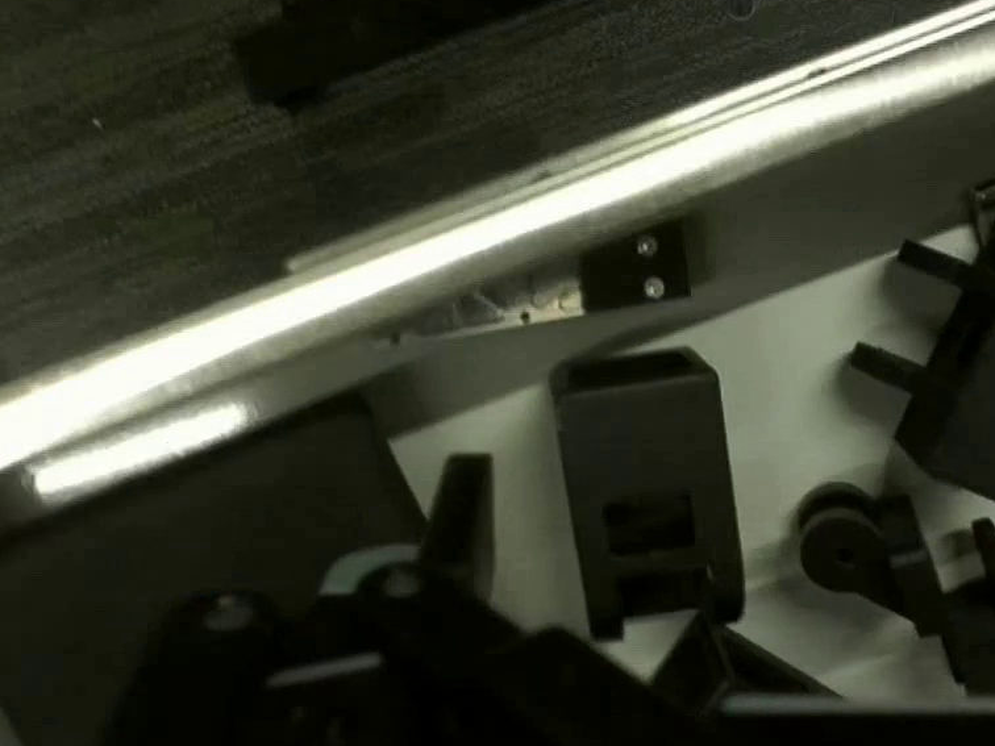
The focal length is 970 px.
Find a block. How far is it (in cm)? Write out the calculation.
Pixel: (652, 442)
Edge pixels: (567, 502), (733, 479)
Span in pixels = √((733 - 567)² + (502 - 479)²) = 168 px
Actual span ≈ 4.5 cm
Distance from the camera = focal length · actual span / span in pixels = 970 · 4.5 / 168 = 26.0 cm
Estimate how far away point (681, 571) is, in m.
0.27
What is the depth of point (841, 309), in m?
0.30
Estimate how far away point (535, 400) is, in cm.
29.8
